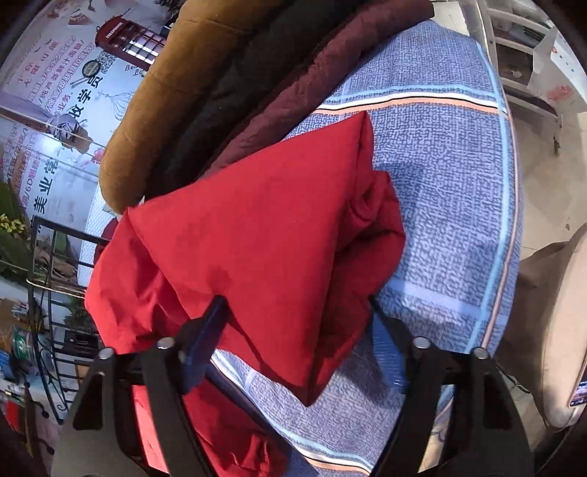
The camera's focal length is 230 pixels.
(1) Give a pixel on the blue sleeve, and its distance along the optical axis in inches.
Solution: No blue sleeve in view
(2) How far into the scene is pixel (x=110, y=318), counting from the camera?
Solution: 6.0 inches
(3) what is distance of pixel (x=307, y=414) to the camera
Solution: 5.3 inches
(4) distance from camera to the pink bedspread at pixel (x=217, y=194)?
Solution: Not in view
